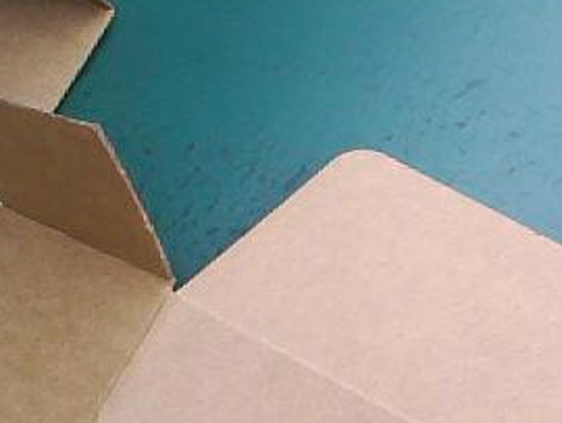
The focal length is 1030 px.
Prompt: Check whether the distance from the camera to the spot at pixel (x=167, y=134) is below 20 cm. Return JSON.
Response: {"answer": false}

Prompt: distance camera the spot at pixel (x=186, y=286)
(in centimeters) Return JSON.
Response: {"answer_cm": 43.7}

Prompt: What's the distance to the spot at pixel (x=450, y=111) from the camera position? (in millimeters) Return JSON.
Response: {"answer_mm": 459}

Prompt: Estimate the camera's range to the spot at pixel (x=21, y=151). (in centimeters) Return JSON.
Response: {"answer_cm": 38.7}

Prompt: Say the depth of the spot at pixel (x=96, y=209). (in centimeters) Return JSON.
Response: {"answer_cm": 40.3}

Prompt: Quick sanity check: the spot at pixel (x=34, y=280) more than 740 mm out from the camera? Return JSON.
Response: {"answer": false}

